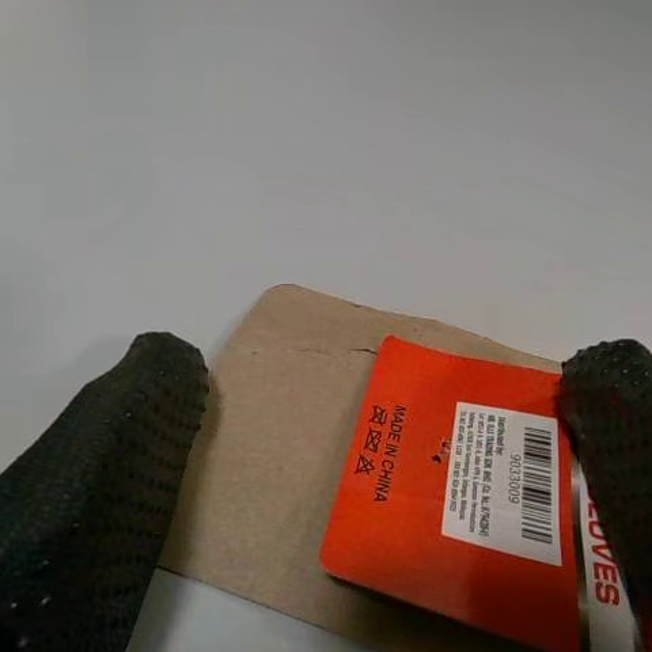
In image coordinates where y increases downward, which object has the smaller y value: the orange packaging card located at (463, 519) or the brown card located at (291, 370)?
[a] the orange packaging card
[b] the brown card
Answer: b
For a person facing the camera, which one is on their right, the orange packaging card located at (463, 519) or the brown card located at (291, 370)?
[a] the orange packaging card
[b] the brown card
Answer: b
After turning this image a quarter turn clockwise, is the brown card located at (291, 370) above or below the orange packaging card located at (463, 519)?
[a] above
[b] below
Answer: a
